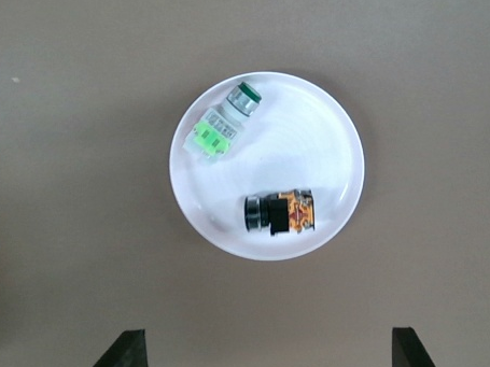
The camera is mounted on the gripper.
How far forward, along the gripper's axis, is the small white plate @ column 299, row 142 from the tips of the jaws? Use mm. ~252 mm
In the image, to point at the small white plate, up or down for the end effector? Up
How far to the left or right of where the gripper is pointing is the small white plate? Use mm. Right 17 mm
